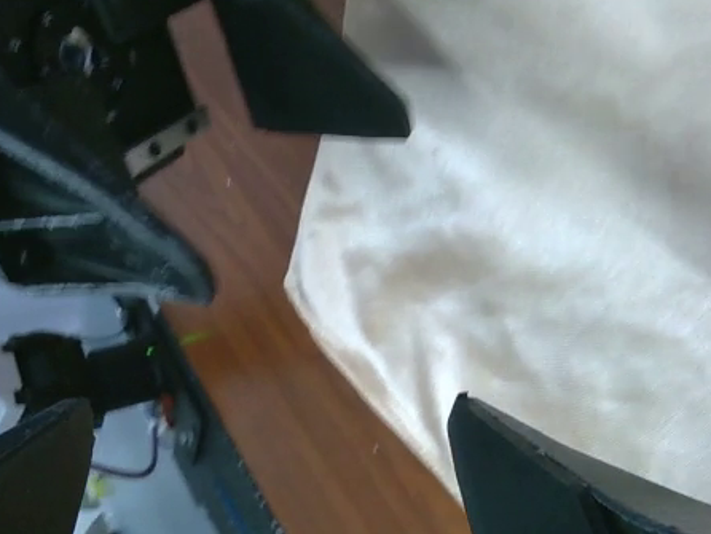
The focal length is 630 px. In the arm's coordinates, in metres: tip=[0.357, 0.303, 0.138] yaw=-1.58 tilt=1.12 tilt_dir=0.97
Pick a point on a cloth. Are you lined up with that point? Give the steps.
Cloth: at (555, 255)
Where the gripper would land, going straight down: (593, 318)
Offset right in the image ≈ -0.018 m
Offset up in the image ≈ 0.018 m
Image right, in the arm's axes = (cos(yaw), sin(yaw)) = (cos(-1.58), sin(-1.58)) = (-0.009, -1.000)
Image up, in the arm's axes = (-sin(yaw), cos(yaw)) = (1.000, -0.009)
Move = offset right · image right + offset up · image up = -0.018 · (-0.009, -1.000) + 0.018 · (1.000, -0.009) = (0.018, 0.018) m
Goal = tip + move = (0.357, 0.303) + (0.018, 0.018) = (0.375, 0.321) m
Length of the move = √(0.018² + 0.018²) = 0.025 m
Lined up (within 0.02 m)? 0.025 ≥ 0.02, so no
